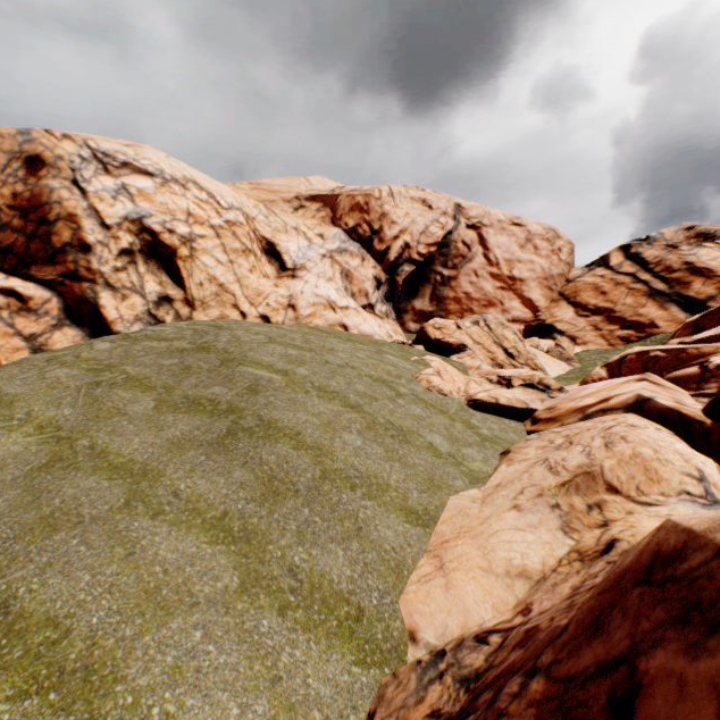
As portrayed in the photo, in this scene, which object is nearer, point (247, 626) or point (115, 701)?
point (115, 701)

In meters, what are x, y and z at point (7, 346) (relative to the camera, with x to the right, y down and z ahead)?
(-15.16, -0.57, 15.69)

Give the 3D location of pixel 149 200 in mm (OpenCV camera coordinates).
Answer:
(-11641, -8836, 20180)

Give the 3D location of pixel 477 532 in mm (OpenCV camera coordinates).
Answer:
(2624, 3829, 8073)

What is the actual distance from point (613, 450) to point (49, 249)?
76.9ft

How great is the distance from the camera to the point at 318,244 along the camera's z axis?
32105 mm

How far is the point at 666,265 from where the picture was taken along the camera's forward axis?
110 ft

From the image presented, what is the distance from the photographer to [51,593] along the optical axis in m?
5.70

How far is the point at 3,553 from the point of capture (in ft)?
21.1

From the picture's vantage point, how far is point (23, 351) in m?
16.0

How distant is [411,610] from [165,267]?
20.5m

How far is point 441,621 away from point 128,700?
4716mm

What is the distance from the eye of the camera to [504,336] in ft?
83.4

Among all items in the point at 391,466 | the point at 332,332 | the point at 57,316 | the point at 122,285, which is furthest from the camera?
the point at 332,332

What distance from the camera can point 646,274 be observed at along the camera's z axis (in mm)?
34229

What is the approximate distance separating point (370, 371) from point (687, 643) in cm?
1424

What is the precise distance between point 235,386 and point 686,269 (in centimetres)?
3965

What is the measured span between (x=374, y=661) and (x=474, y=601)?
204 centimetres

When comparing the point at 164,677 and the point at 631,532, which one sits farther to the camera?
the point at 631,532

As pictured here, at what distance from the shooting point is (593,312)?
3474 cm

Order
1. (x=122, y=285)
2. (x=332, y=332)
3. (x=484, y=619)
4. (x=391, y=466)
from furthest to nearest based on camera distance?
(x=332, y=332)
(x=122, y=285)
(x=391, y=466)
(x=484, y=619)

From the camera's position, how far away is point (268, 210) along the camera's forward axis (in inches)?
1175

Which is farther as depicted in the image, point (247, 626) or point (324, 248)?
point (324, 248)
